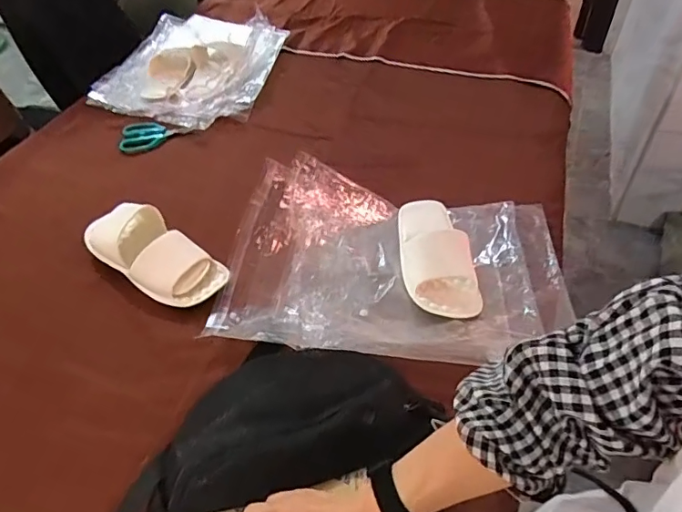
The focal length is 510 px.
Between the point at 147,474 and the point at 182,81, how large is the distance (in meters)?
0.854

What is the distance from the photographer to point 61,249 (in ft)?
2.660

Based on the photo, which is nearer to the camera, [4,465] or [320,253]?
[4,465]

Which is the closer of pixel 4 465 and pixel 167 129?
pixel 4 465

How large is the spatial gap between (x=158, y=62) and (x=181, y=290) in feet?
2.229

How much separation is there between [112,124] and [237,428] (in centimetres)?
72.3

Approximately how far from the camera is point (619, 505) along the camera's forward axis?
39.0cm

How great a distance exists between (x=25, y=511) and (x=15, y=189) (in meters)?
0.560

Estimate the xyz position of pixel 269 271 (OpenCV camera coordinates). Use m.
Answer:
(-0.100, 0.022, 0.720)

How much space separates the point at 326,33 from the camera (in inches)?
49.80

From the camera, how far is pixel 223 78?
1.057 meters

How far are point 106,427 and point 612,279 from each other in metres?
1.692

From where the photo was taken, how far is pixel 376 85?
1.092 metres

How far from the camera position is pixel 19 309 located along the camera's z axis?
2.416 ft

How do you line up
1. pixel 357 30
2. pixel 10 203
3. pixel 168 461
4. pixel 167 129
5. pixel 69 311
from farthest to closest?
pixel 357 30
pixel 167 129
pixel 10 203
pixel 69 311
pixel 168 461

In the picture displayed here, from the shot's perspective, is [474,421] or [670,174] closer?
[474,421]

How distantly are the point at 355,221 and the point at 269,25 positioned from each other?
0.703 meters

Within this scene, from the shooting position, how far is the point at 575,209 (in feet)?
6.224

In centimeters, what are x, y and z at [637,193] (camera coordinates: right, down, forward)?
(105.0, -22.1, 181.4)

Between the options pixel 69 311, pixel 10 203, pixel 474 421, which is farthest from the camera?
pixel 10 203

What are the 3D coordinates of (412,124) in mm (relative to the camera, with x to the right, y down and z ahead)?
(147, -269, 1047)

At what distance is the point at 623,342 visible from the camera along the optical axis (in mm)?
327

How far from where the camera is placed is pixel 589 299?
1788 millimetres
